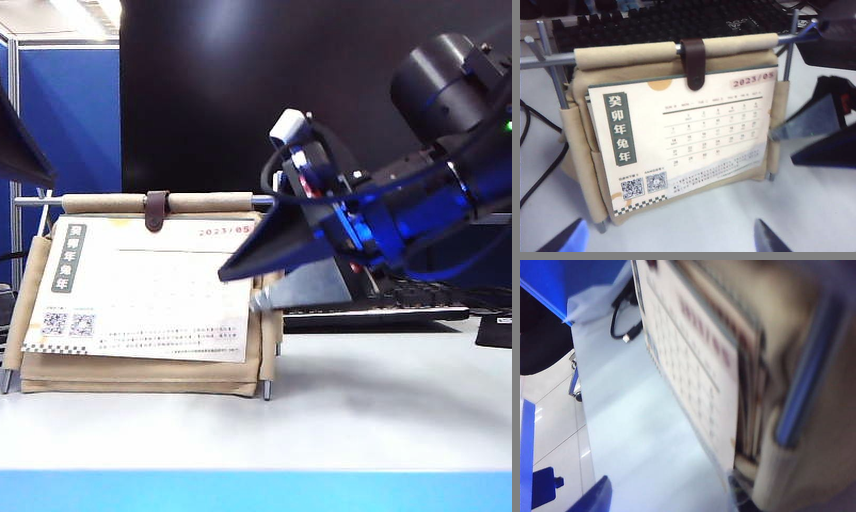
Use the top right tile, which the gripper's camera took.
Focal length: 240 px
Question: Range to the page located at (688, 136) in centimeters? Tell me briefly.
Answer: Maybe 20.6 centimetres.

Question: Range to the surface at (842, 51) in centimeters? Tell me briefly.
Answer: Maybe 49.2 centimetres.

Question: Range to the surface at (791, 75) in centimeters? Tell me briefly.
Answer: Maybe 42.6 centimetres.

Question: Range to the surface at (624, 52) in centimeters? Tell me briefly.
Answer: Maybe 15.6 centimetres.

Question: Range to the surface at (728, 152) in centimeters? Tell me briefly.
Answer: Maybe 23.6 centimetres.

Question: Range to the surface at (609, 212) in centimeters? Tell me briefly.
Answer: Maybe 21.7 centimetres.

